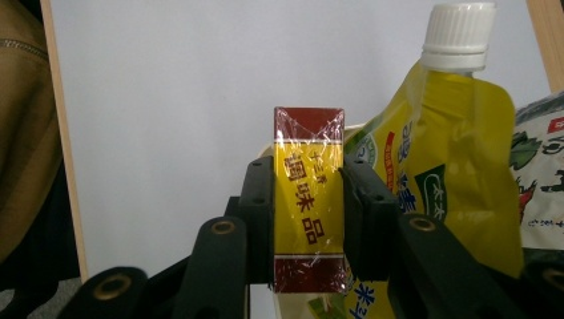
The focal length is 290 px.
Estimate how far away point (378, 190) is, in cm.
8.0
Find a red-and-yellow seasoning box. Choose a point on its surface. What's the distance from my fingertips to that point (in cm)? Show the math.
Where the fingertips would meet: at (304, 176), depth ~ 11.2 cm
Red-and-yellow seasoning box: at (310, 271), depth ~ 9.1 cm
Ahead = object depth - fingertip depth = 9.1 - 11.2 = -2.1 cm
Right of the fingertips ~ 0.0 cm
Down from the fingertips ~ 2.9 cm
Straight-line distance = sqrt(ahead**2 + right**2 + down**2) = sqrt((-2.1)**2 + 0.0**2 + 2.9**2) = 3.6 cm
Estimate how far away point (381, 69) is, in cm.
30.4
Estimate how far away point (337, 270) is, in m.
0.091
